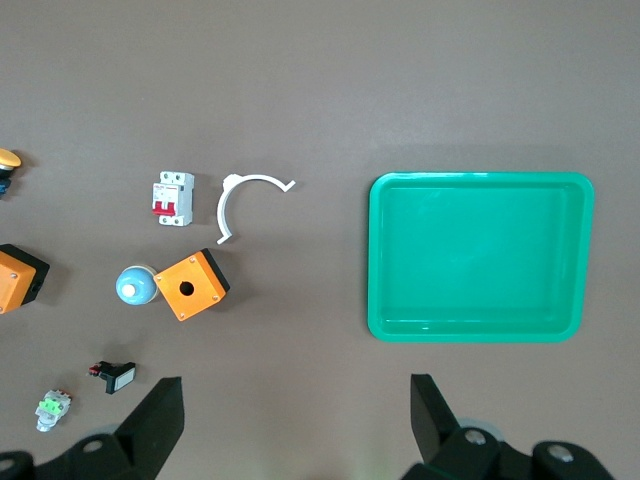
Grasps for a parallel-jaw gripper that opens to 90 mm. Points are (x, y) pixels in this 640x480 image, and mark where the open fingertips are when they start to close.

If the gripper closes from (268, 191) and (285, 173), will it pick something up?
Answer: Yes

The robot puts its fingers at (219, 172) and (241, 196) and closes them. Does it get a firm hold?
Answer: Yes

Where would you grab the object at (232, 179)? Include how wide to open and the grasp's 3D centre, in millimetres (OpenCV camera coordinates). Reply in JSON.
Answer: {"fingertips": [[223, 172], [240, 192]], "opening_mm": 40, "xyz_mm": [-138, -90, 592]}

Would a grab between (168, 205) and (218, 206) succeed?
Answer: No

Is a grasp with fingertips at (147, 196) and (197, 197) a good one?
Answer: Yes

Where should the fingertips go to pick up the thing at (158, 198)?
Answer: [[152, 178], [194, 223]]

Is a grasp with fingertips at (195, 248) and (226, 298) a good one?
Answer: Yes

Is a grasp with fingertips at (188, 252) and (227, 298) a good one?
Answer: Yes

